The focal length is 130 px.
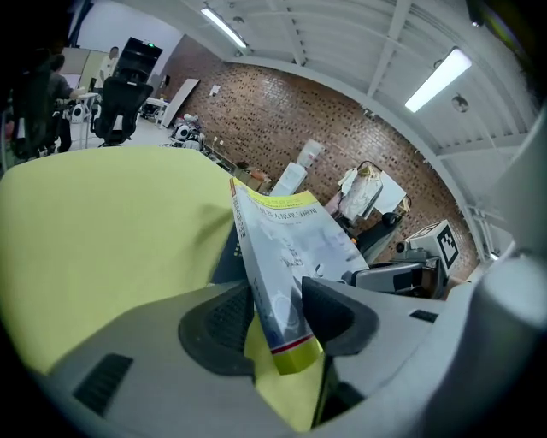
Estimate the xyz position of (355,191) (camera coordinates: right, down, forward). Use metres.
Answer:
(1.180, -0.384, 1.681)

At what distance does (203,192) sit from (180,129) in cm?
354.6

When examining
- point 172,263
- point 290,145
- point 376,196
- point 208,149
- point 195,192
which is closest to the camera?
point 172,263

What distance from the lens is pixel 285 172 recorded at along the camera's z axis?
6.784ft

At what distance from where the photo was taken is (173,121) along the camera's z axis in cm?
276.0

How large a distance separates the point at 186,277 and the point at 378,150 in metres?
2.762

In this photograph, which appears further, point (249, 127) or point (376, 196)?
point (249, 127)

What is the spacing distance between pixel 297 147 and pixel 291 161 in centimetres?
28.0

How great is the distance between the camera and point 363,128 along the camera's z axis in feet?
5.632

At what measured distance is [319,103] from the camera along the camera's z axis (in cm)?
184.7

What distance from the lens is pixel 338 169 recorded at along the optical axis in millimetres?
2064

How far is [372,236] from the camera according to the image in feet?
4.468

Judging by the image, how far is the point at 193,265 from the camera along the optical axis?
139 millimetres

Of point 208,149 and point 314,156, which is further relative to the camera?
point 208,149

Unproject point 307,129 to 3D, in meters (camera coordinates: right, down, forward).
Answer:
(0.592, -1.610, 2.059)

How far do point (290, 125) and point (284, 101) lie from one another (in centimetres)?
56.4

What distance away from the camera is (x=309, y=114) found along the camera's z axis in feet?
6.435

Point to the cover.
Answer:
(285, 248)
